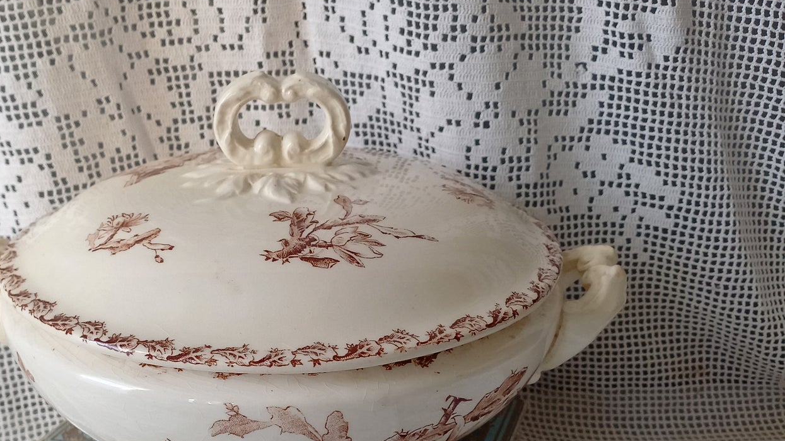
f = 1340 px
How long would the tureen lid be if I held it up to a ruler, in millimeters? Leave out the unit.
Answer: 242
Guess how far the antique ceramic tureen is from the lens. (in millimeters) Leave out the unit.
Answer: 554
